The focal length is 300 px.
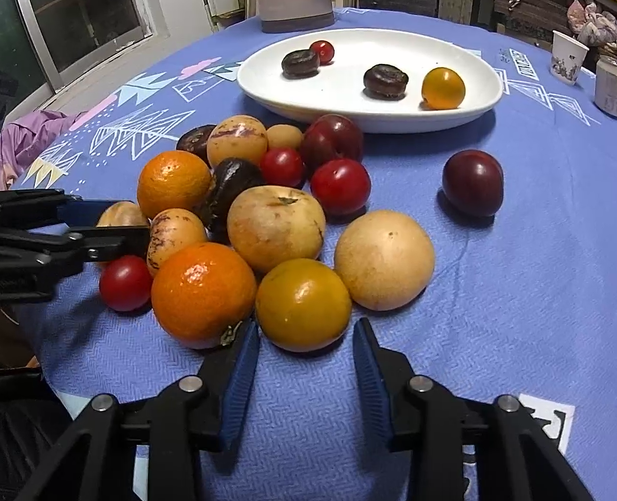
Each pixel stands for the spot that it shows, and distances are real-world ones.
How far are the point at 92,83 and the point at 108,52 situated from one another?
213mm

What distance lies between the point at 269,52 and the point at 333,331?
1.068ft

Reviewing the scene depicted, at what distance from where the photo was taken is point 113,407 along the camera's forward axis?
5.9cm

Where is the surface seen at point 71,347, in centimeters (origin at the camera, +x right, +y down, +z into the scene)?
(-14.0, 5.8, 13.0)

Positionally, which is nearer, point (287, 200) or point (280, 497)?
point (280, 497)

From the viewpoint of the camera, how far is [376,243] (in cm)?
11.9

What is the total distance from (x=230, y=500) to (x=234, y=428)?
0.05 m

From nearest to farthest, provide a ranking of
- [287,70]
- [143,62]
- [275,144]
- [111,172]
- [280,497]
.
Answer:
[280,497]
[275,144]
[111,172]
[287,70]
[143,62]

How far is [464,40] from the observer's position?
15.92 inches

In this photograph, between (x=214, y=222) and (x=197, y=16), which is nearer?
(x=214, y=222)

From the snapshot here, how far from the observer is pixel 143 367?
0.401 feet

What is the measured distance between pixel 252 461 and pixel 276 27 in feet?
2.19

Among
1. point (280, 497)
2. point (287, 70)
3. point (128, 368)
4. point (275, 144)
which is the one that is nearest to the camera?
point (280, 497)

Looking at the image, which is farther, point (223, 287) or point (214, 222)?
point (214, 222)

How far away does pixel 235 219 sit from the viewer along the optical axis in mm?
129

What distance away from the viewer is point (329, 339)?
10.8 cm

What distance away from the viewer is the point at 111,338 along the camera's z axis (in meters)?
0.13

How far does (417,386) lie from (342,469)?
5.1 cm

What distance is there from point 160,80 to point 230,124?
358mm

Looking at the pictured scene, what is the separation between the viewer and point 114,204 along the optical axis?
15.6 centimetres

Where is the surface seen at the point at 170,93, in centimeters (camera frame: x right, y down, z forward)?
(-19.3, -22.1, 34.7)

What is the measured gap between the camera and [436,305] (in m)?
0.13

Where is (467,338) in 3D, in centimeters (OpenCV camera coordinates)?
(7.3, 4.0, 11.9)
